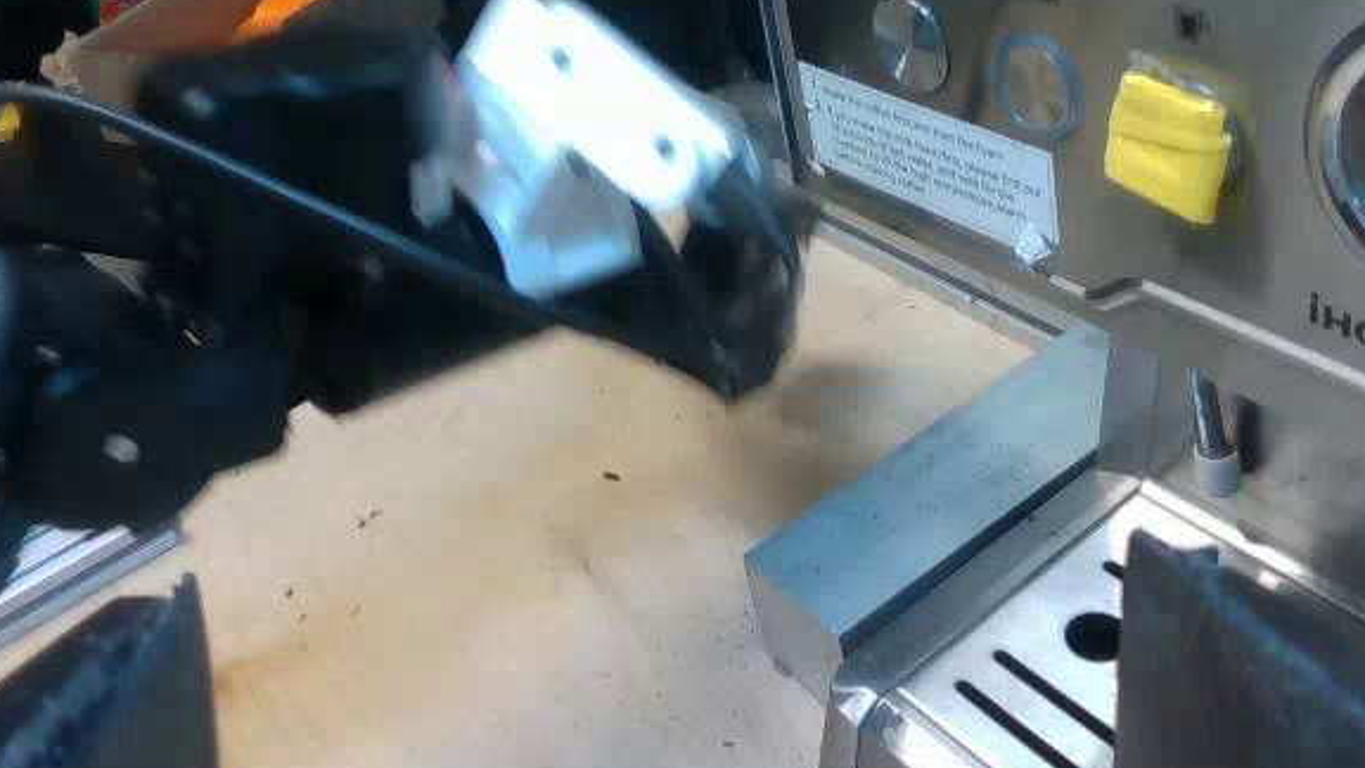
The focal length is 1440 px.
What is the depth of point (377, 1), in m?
1.235
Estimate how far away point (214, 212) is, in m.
0.336
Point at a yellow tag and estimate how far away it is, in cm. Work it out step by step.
Position in the image: (1167, 141)
Endpoints: (1106, 125), (1228, 165)
Span in pixels = sqrt((1228 - 1106)^2 + (165 - 125)^2) = 128 px
Real span ≈ 2.0 cm
Depth = focal length * real span / span in pixels = 1440 * 2.0 / 128 = 22.5 cm
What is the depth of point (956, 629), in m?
0.438
